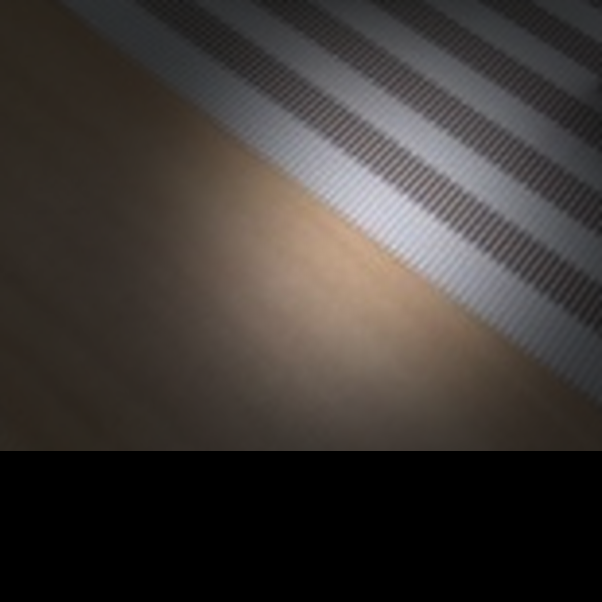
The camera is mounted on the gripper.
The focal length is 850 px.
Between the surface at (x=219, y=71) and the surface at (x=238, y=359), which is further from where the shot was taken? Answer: the surface at (x=219, y=71)
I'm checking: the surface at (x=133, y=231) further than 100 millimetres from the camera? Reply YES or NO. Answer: YES
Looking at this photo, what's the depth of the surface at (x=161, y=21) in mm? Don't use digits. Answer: two hundred twenty-four millimetres
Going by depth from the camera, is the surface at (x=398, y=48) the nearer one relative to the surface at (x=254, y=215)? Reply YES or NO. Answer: NO
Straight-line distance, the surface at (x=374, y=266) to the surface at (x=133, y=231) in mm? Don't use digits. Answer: fifty-five millimetres
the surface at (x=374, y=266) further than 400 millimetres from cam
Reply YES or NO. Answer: NO
